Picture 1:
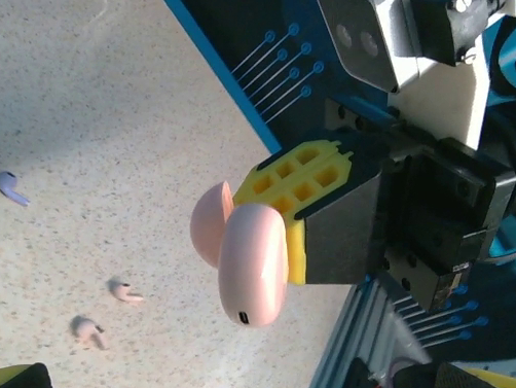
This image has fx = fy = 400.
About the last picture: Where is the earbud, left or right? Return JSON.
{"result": "left"}
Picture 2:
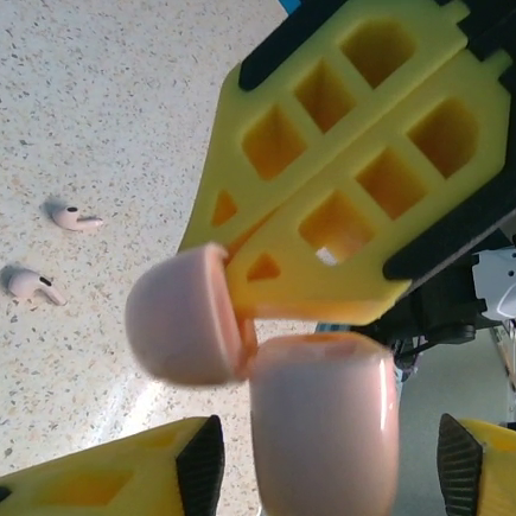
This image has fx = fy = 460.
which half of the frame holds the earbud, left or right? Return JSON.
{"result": "left"}
